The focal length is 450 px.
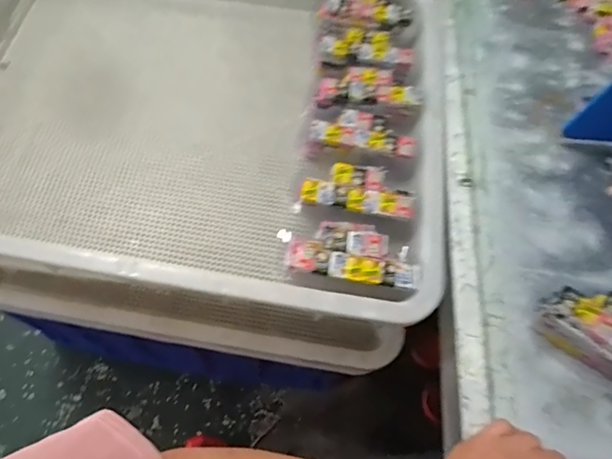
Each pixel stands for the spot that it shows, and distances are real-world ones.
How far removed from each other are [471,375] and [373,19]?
460mm

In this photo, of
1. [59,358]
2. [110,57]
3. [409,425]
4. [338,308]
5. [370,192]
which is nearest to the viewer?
[338,308]

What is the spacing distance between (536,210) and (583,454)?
0.25 metres

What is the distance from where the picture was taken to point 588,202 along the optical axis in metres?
0.56

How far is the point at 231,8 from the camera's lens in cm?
68.2

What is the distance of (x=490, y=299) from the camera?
0.51m

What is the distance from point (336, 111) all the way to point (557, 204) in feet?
0.90

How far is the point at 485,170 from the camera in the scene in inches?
22.46

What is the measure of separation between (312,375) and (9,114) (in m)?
0.79

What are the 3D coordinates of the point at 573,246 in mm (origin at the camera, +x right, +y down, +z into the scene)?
(286, 17, 534)

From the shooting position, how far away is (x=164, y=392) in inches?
40.49

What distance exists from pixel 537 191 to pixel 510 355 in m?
0.20

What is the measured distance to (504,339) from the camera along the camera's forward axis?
487 millimetres

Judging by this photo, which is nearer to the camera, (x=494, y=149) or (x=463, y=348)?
(x=463, y=348)

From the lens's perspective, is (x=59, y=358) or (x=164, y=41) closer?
(x=164, y=41)

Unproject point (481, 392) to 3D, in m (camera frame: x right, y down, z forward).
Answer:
(0.162, 0.153, 0.459)

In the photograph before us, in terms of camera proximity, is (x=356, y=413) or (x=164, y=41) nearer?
(x=164, y=41)

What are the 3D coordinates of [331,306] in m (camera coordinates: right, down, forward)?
(0.022, 0.075, 0.457)

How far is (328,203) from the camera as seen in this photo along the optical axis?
49.5cm

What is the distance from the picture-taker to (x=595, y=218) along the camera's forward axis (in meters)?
0.55

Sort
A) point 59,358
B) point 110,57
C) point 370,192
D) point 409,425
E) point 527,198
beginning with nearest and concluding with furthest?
point 370,192
point 527,198
point 110,57
point 409,425
point 59,358

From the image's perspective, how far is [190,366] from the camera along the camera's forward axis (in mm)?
1052

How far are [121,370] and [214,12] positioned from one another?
0.81m
